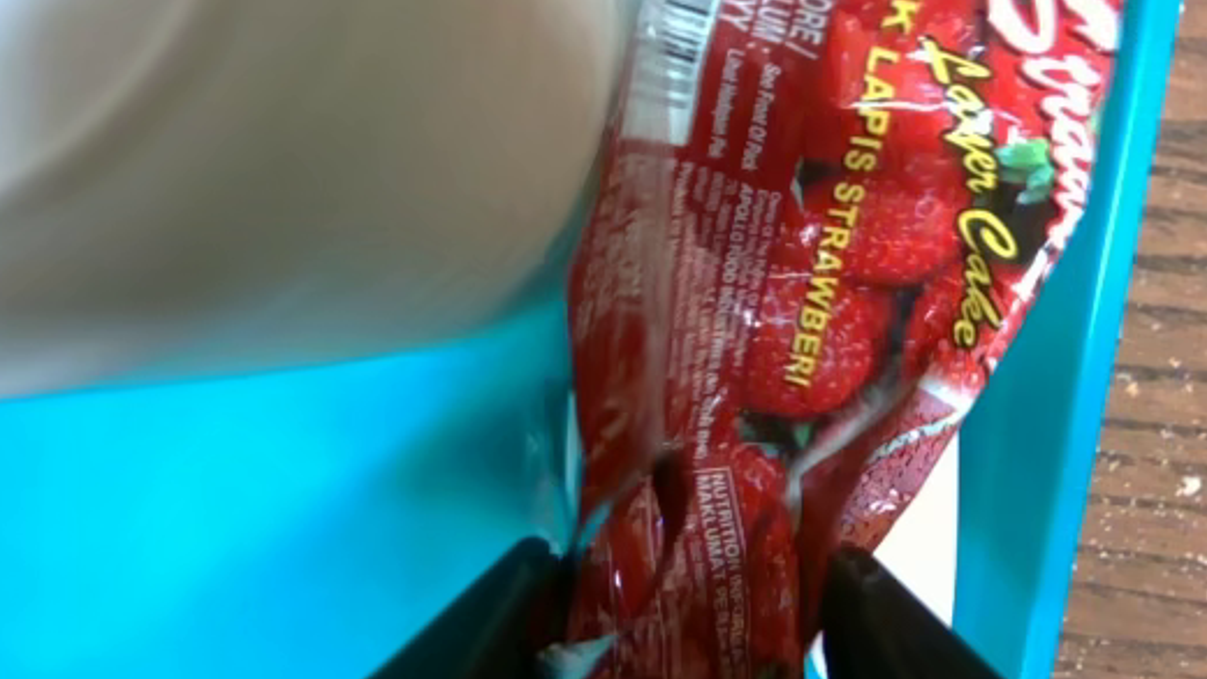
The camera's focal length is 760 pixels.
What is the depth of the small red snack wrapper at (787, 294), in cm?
8.8
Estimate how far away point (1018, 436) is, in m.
0.114
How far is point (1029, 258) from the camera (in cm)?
8.9
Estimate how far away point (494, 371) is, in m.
0.120
